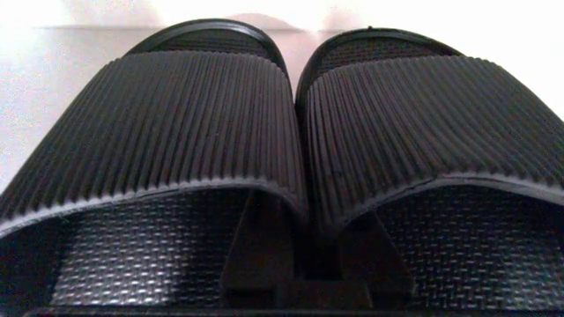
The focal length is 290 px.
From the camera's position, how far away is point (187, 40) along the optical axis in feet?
0.43

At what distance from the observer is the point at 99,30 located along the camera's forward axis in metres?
0.24

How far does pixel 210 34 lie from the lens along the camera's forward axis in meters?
0.13
